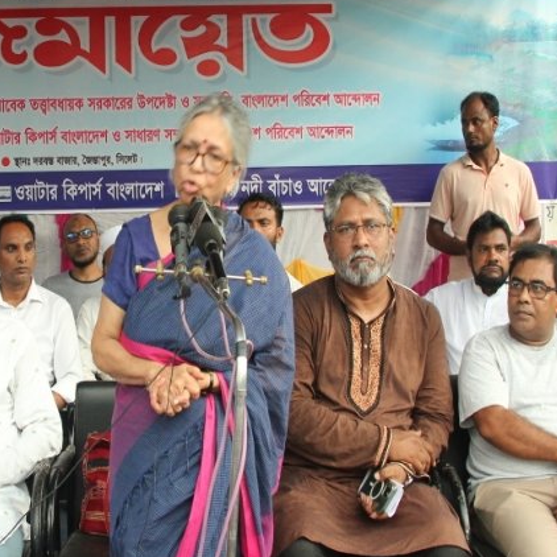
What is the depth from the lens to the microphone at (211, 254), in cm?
194.1
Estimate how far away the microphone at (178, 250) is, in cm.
200.8
